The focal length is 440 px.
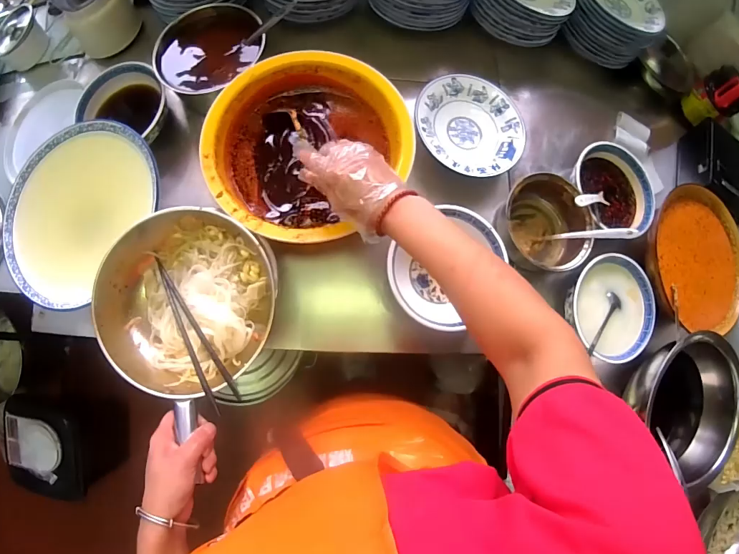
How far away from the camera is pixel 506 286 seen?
405 mm

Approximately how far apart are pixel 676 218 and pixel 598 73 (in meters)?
0.391

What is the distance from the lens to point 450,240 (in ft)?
1.482

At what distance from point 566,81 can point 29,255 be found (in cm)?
107.5

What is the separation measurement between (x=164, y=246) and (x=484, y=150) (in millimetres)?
540

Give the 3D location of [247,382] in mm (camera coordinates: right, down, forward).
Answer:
(-313, 272, 1078)

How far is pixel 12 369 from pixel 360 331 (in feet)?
4.132

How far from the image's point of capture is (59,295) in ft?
1.715

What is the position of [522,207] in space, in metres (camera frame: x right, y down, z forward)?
(0.271, -0.124, 0.744)

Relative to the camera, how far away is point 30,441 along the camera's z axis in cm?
87.1

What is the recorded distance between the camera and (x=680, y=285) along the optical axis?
65.8 cm

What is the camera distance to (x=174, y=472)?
14.49 inches

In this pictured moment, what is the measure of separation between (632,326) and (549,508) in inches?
22.61

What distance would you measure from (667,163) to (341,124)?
2.379ft

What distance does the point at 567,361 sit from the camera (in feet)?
1.153

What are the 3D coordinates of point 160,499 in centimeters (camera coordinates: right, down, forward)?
(-20.1, 21.6, 35.2)

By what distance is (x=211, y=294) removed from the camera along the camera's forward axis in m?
0.484

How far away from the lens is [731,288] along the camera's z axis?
0.696 m
